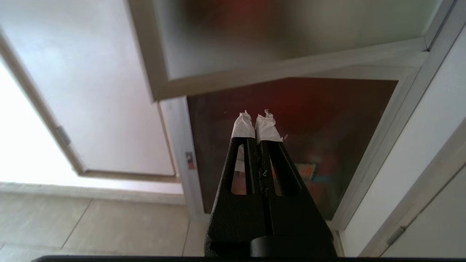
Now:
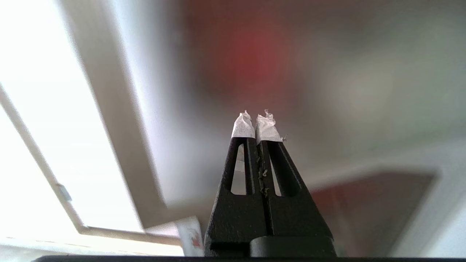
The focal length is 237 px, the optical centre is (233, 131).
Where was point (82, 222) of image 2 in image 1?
[83, 166]
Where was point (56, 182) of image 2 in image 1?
[55, 125]
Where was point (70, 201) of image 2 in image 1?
[69, 145]
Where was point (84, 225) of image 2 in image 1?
[84, 168]
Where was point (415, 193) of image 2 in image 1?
[377, 100]
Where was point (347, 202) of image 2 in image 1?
[321, 113]
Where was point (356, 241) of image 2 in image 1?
[329, 151]
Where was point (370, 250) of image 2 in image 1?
[340, 159]
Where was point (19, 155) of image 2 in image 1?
[13, 97]
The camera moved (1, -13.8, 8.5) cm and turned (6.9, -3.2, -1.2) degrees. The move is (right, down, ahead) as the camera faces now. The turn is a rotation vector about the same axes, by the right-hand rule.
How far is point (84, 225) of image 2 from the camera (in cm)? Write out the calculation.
Same point in image 1: (84, 168)
Lens distortion: small
With the camera's turn undone = (84, 168) rotated by (-6.9, 3.2, 1.2) degrees = (97, 193)
Shift in y = 193 - 225 = -32 px
Pixels from centre = 193 - 131 = 62 px
Depth = (focal length * move down - pixels from centre * move ahead) / shift = (237 * (-13.8) - 62 * 8.5) / (-32) = (-3270.6 - 527) / (-32) = -3797.6 / (-32) = 118.7 cm
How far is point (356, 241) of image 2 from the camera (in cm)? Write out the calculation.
Same point in image 1: (329, 151)
Lens distortion: small
With the camera's turn undone = (329, 151) rotated by (-6.9, 3.2, 1.2) degrees = (346, 183)
Shift in y = 183 - 241 = -58 px
Pixels from centre = 183 - 131 = 52 px
Depth = (focal length * move down - pixels from centre * move ahead) / shift = (237 * (-13.8) - 52 * 8.5) / (-58) = (-3270.6 - 442) / (-58) = -3712.6 / (-58) = 64.0 cm
